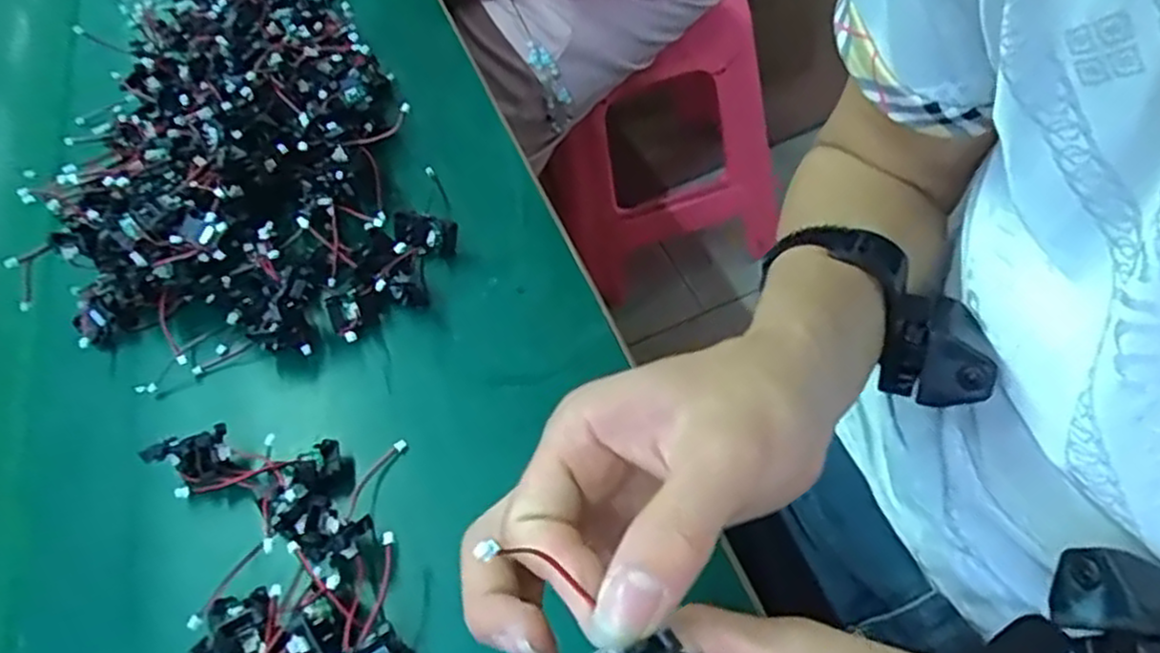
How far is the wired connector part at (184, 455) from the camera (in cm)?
35.2
